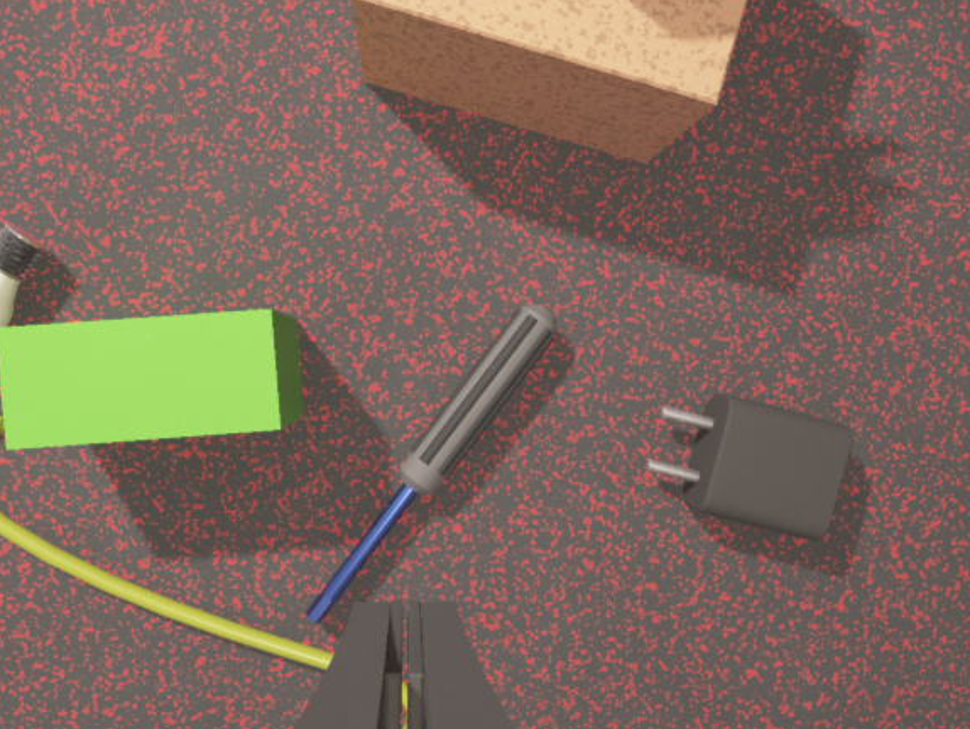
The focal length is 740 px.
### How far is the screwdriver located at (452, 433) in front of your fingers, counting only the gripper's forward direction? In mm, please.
approx. 114 millimetres

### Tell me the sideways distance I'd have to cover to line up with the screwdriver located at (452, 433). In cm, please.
right 1.5 centimetres

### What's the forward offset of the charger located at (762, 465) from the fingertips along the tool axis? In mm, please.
approx. 107 millimetres

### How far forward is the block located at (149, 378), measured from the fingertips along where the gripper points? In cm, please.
approx. 7.8 centimetres

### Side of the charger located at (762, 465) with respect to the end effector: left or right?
right

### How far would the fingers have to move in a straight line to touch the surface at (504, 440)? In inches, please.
approx. 5.4 inches

